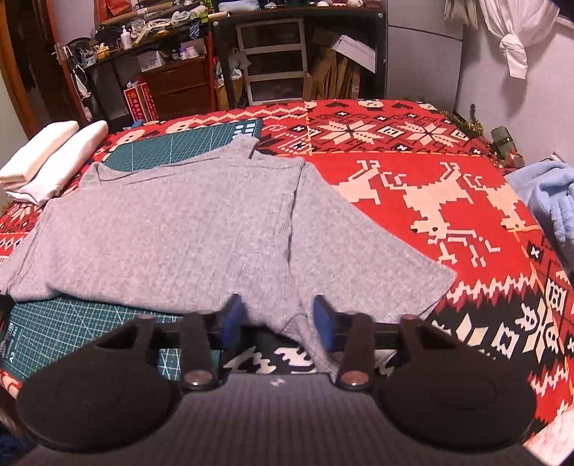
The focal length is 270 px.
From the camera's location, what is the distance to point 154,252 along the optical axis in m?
0.222

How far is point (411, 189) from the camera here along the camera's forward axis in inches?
10.00

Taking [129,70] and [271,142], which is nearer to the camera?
[271,142]

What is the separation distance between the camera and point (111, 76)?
5.664 ft

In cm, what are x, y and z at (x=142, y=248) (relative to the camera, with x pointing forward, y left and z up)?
(22.7, 12.8, -1.3)

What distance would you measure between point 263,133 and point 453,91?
1.623 metres

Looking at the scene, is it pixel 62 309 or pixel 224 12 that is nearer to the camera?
pixel 62 309

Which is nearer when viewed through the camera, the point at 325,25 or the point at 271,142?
the point at 271,142

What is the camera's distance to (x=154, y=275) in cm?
20.5

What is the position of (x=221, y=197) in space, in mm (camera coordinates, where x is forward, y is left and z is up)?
(259, 56, 37)

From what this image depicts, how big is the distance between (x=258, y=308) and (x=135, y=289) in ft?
0.357

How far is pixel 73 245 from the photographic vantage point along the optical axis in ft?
0.798

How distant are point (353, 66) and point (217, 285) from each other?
162.8 cm

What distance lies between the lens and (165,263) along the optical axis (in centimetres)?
21.2

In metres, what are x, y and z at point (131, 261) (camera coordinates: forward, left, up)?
(0.218, 0.136, -0.025)

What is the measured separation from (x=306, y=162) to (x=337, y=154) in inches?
2.24

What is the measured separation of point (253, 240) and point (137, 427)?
0.610ft

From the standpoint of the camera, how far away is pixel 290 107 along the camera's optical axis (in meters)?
0.451

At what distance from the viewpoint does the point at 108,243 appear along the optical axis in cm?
23.8

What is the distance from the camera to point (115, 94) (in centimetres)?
185.3

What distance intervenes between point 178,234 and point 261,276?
0.094m

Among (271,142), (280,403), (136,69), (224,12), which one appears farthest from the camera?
(136,69)

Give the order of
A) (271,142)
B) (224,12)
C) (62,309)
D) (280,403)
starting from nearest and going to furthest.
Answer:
(280,403) < (62,309) < (271,142) < (224,12)
